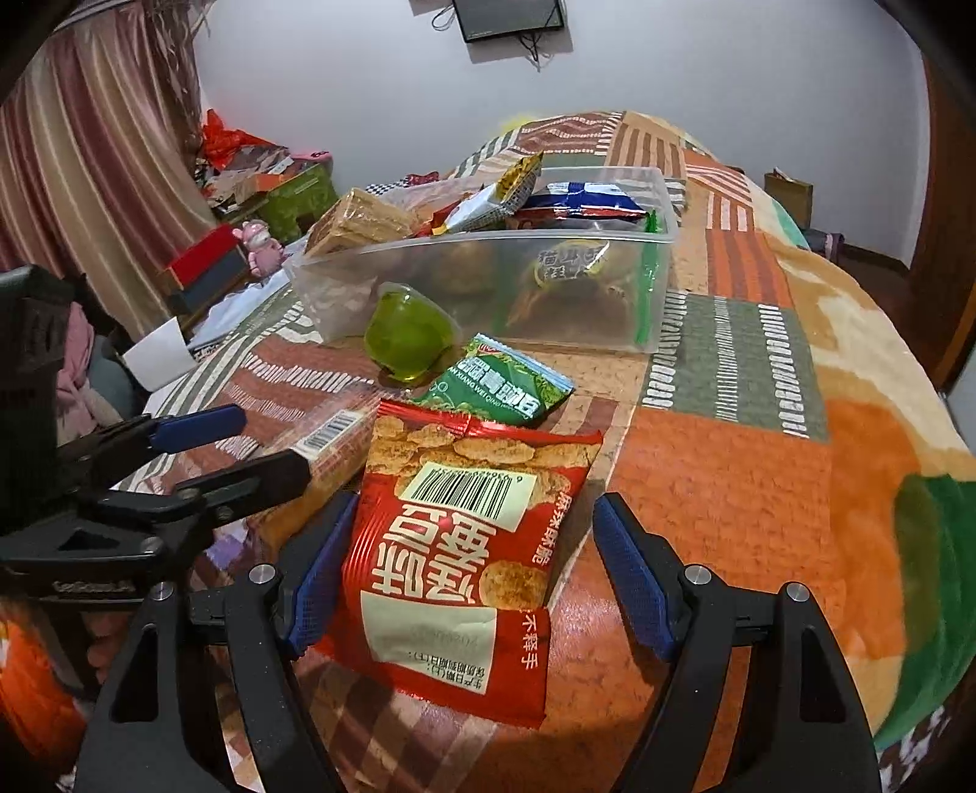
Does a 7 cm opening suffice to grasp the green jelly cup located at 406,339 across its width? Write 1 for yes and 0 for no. 1
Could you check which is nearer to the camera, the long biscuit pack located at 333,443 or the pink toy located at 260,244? Closer: the long biscuit pack
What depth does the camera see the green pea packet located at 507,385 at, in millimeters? Depth: 171 mm.
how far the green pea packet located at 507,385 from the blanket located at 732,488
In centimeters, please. 10.8 cm or so.
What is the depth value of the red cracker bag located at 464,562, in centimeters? It's roughly 9.1 cm from the lens.
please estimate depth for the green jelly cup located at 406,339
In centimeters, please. I'd estimate 20.1 cm.
